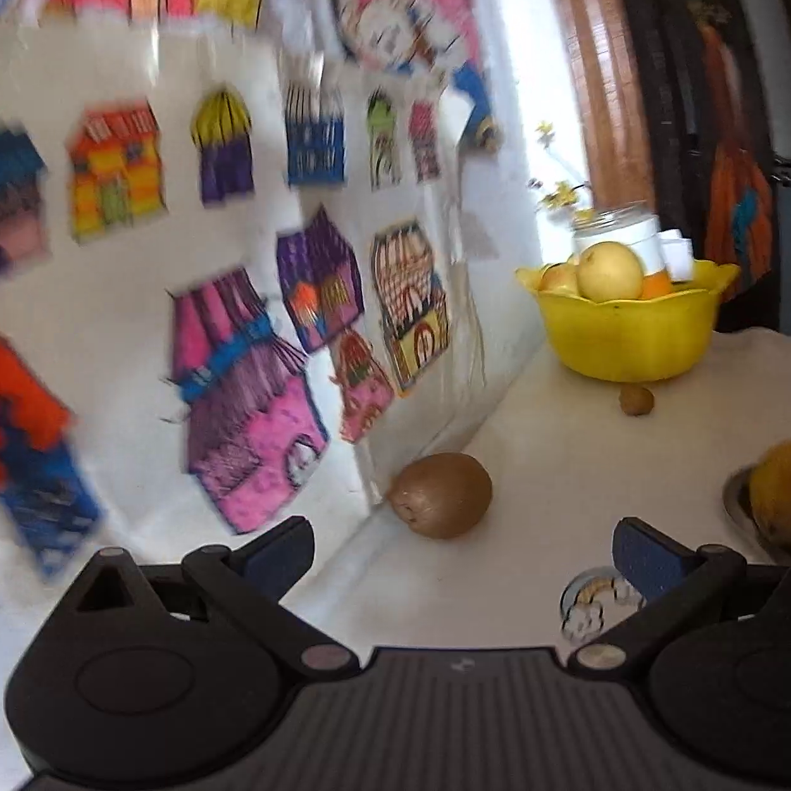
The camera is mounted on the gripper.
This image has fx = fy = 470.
Okay, the brown kiwi @ (439,495) versus the yellow fruit @ (608,266): which one's closer to the camera? Reply in plain English. -> The brown kiwi sits closer.
Before the grasp: does the brown kiwi @ (439,495) fit within a 0.03 meters grip aperture? (yes/no) -> no
Distance of the yellow bowl from the lens, in m? Reply in plain English. -> I'd estimate 0.382 meters.
